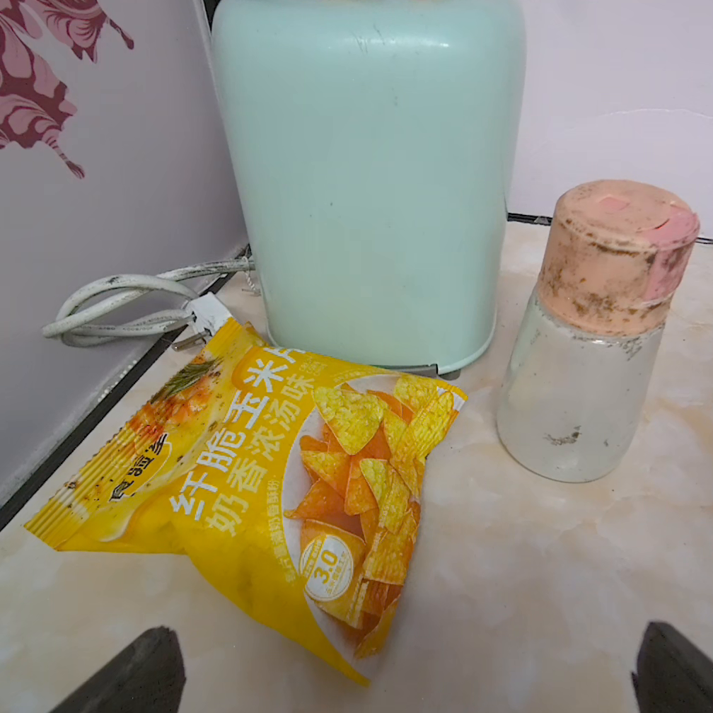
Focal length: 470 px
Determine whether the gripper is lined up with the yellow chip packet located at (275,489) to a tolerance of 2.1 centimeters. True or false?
False
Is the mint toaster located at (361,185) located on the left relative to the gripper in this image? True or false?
True
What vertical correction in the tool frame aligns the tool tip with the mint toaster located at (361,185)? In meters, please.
Up: 0.070 meters
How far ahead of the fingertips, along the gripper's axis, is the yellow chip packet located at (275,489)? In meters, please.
0.076 meters
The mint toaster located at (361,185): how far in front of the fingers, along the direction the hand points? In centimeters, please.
14.0 centimeters
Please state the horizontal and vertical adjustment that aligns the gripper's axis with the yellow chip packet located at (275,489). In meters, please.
Left: 0.045 meters, down: 0.021 meters
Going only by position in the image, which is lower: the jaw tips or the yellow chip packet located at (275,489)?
The jaw tips
